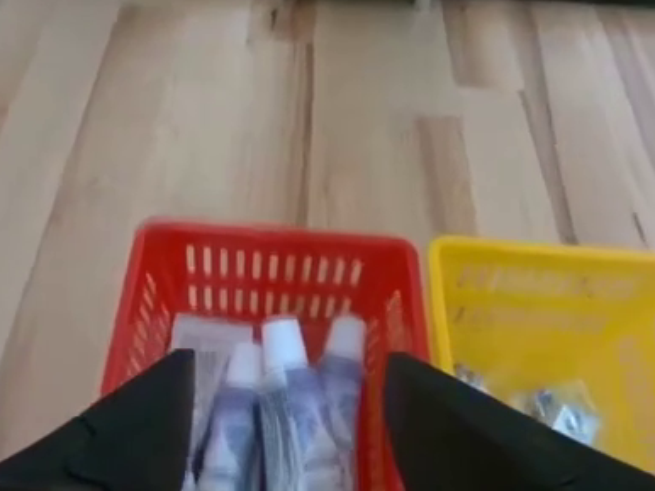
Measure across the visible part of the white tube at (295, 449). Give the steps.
True size ≈ 2.6 cm
Edges: (265, 451), (336, 447)
Size in the image = √((336 - 265)² + (451 - 447)²) = 71 px
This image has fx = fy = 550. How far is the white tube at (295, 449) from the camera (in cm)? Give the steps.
Depth = focal length × true size / size in the image = 550 × 2.6 / 71 = 20.1 cm
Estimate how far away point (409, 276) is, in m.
0.214
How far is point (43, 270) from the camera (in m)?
0.275
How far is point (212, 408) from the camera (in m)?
0.218
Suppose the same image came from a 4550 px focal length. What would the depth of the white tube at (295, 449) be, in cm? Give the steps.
Depth = focal length × true size / size in the image = 4550 × 2.6 / 71 = 166.6 cm
